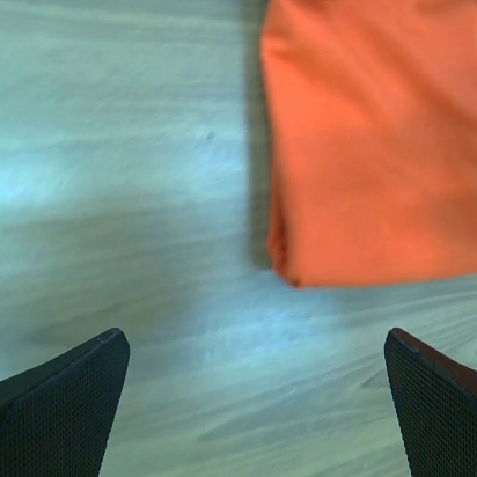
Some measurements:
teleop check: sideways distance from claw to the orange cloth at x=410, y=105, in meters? About 0.075 meters right.
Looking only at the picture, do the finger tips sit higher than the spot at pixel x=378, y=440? Yes.
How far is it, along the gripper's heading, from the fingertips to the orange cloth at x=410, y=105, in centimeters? Roughly 12.9 centimeters.
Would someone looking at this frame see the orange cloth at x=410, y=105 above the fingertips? Yes.
